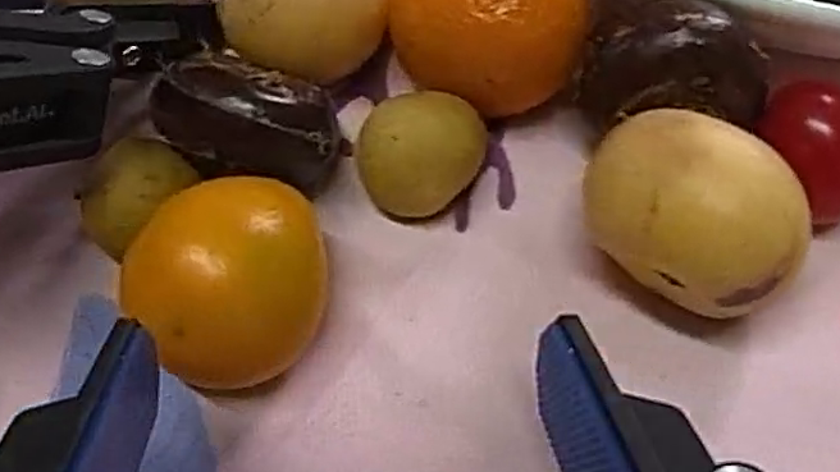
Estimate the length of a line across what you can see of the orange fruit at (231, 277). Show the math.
True size ≈ 3.8 cm
Edges: (159, 205), (305, 352)
Size in pixels = √((305 − 159)² + (352 − 205)²) = 207 px
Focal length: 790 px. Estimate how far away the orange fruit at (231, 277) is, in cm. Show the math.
Distance = focal length × true size ÷ size in pixels = 790 × 3.8 ÷ 207 = 14.5 cm
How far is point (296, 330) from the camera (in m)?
0.138
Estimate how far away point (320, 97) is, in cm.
16.7
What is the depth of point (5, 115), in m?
0.127
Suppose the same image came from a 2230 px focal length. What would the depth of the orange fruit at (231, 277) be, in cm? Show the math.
Distance = focal length × true size ÷ size in pixels = 2230 × 3.8 ÷ 207 = 40.9 cm
